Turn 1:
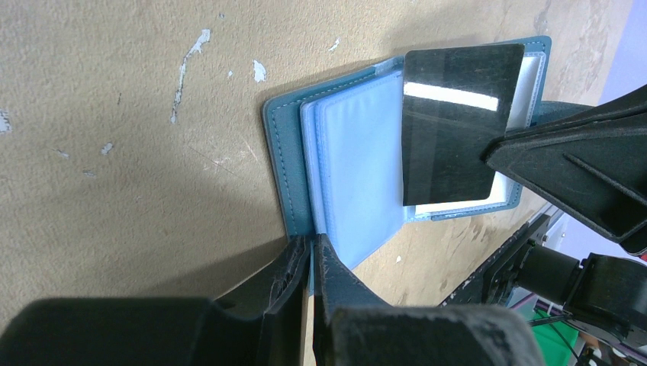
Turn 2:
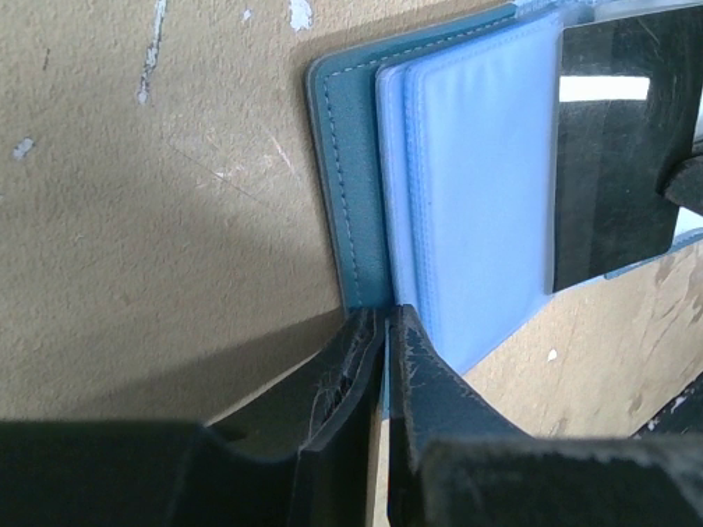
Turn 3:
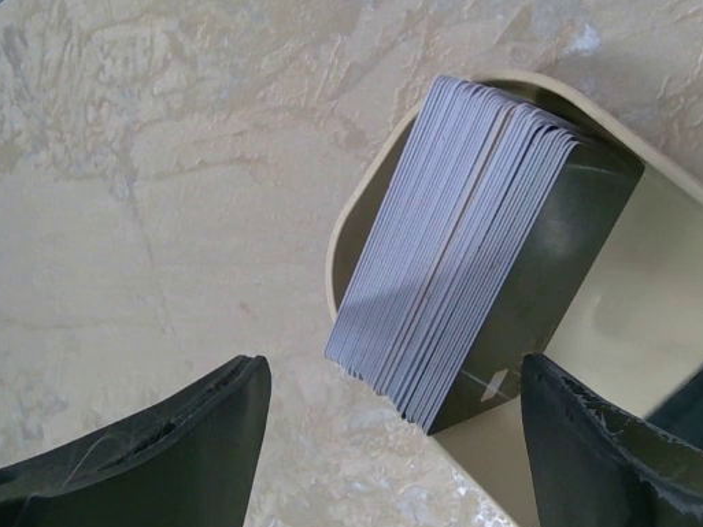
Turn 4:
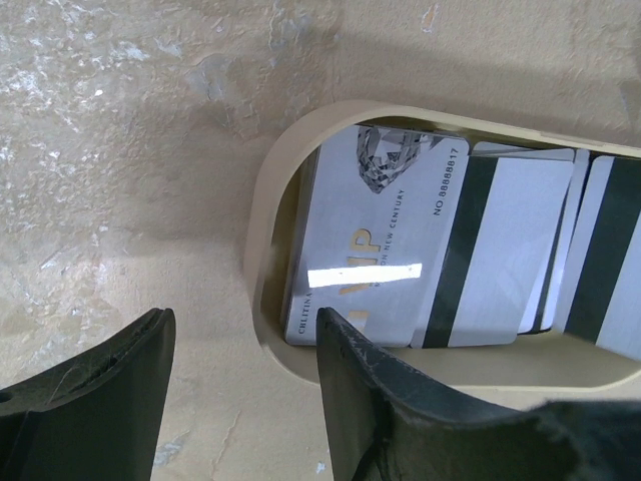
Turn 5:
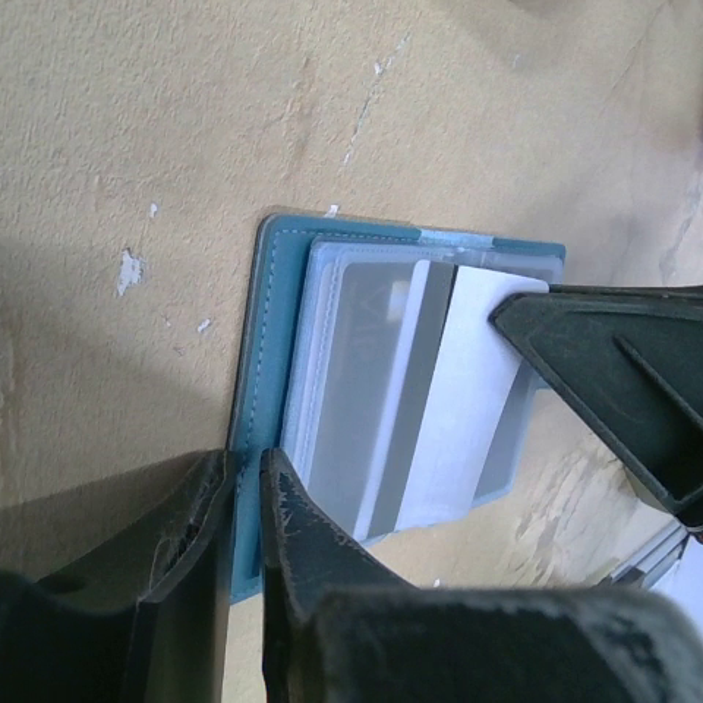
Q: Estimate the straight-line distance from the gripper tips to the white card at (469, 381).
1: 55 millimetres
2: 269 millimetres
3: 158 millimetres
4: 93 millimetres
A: 4
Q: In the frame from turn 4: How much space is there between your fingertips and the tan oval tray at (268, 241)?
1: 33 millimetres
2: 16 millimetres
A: 1
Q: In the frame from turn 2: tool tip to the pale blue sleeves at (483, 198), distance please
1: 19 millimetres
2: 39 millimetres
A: 2
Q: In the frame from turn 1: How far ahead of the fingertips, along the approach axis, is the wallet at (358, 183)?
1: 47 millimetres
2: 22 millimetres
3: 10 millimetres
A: 2
